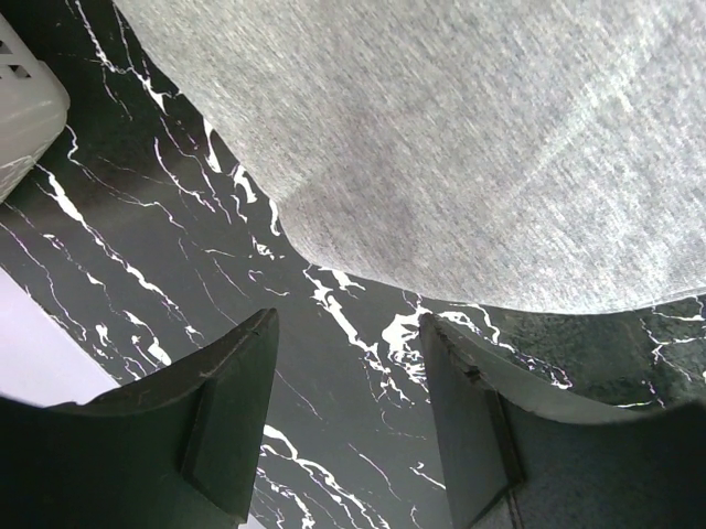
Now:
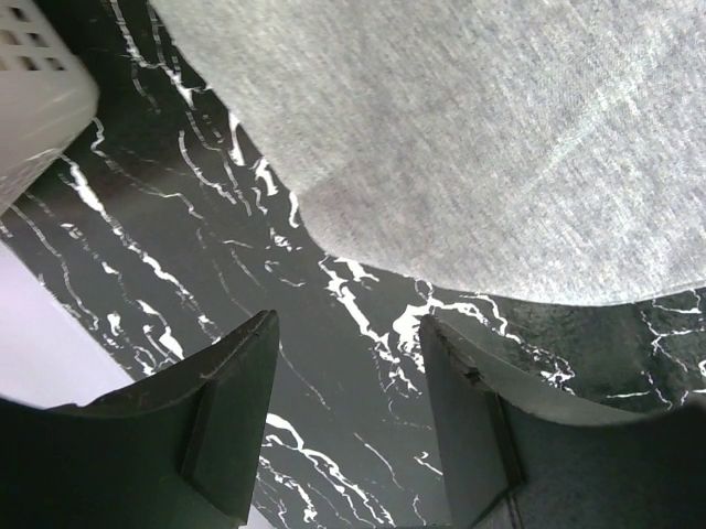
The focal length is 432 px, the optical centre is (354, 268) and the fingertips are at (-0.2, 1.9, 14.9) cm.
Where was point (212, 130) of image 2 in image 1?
[187, 136]
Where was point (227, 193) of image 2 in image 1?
[206, 201]
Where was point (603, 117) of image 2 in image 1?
[594, 114]
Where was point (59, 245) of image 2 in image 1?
[42, 255]
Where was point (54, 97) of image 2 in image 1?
[22, 105]
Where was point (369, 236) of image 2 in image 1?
[350, 245]
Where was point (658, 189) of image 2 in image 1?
[654, 190]
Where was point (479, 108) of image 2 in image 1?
[461, 108]
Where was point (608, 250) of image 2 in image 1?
[603, 256]
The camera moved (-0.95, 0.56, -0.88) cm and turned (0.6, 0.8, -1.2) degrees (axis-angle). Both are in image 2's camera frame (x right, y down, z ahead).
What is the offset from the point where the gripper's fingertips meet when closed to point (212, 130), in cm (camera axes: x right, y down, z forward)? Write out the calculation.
In image 1: (187, 136)
Lens distortion: small
Corrected for the turn = (187, 136) rotated by (-0.6, -0.8, 1.2) degrees = (183, 137)
Shift in x = 183 − 212 = -29 px
Pixels from centre = 183 − 354 = -171 px
Depth = (focal length × move right − pixels from centre × move ahead) ÷ shift = (432 × (-0.95) − (-171) × (-0.88)) ÷ (-29) = (-410.4 − 150.48) ÷ (-29) = -560.88 ÷ (-29) = 19.3 cm
Right of the camera = (x − centre x) × depth ÷ focal length = (212 − 354) × 19.3 ÷ 432 = -6.3 cm
Down from the camera = (y − centre y) × depth ÷ focal length = (130 − 268) × 19.3 ÷ 432 = -6.2 cm
Offset = (right, down, depth) − fingertips = (-6.3, -6.2, 19.3) − (-0.2, 1.9, 14.9) = (-6.1, -8.1, 4.4) cm
Between the fingers? no
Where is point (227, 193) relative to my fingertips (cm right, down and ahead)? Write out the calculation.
In image 1: (206, 201)
Lens distortion: small
Corrected for the turn = (206, 201) rotated by (-0.6, -0.8, 1.2) degrees = (201, 202)
Shift in x = 201 − 227 = -26 px
Pixels from centre = 201 − 354 = -153 px
Depth = (focal length × move right − pixels from centre × move ahead) ÷ shift = (432 × (-0.95) − (-153) × (-0.88)) ÷ (-26) = (-410.4 − 134.64) ÷ (-26) = -545.04 ÷ (-26) = 21.0 cm
Right of the camera = (x − centre x) × depth ÷ focal length = (227 − 354) × 21.0 ÷ 432 = -6.2 cm
Down from the camera = (y − centre y) × depth ÷ focal length = (193 − 268) × 21.0 ÷ 432 = -3.6 cm
Offset = (right, down, depth) − fingertips = (-6.2, -3.6, 21.0) − (-0.2, 1.9, 14.9) = (-6.0, -5.5, 6.1) cm
Between the fingers? no
